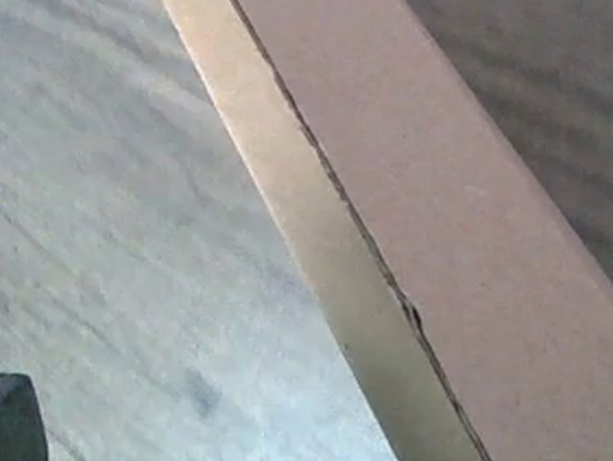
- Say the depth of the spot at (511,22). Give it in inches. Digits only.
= 10.7
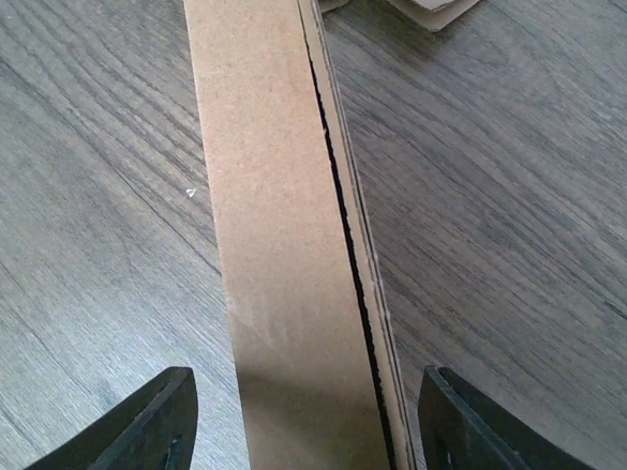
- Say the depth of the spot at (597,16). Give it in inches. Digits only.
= 9.6
